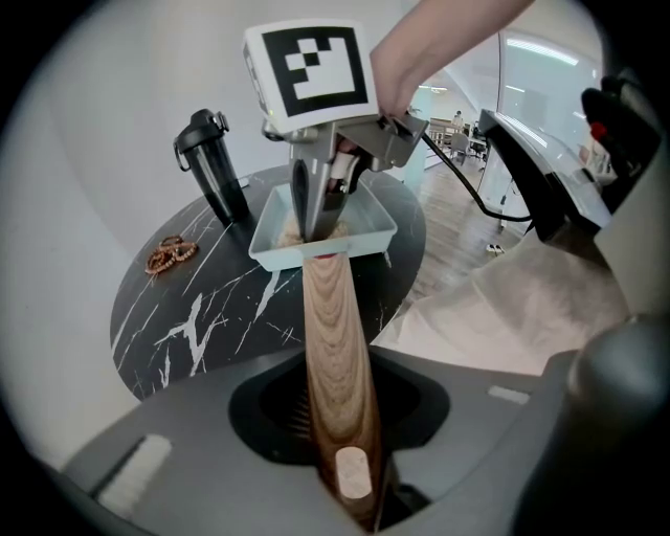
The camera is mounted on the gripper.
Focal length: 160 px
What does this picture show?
A hand-held gripper with a black-and-white marker on it reaches into a shallow, light-coloured tray on a dark round table.
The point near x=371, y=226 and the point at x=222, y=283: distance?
about 21.1 cm
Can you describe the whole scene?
A fisheye view looks over a wood-patterned strip towards a round black table with white veins, where a dark bottle, a string of brown beads and a pale tray sit. Someone's arm reaches in from above, by a metal gripper with a square marker pattern that is dipping into the tray. Behind are white walls and a glass partition, with an office-like room beyond.
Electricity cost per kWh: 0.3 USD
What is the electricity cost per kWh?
0.3 USD
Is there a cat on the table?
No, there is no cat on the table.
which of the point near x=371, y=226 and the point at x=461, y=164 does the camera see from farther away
the point at x=461, y=164
